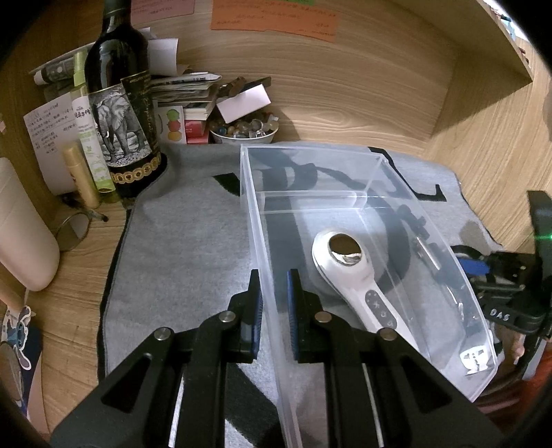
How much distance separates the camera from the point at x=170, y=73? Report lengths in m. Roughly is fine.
0.19 m

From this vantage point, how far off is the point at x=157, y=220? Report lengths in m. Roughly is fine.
0.20 m

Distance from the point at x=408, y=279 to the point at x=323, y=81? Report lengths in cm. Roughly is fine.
34 cm

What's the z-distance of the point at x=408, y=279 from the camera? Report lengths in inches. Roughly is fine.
7 in

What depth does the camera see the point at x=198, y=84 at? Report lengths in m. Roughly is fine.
0.20 m

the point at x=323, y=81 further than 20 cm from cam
yes

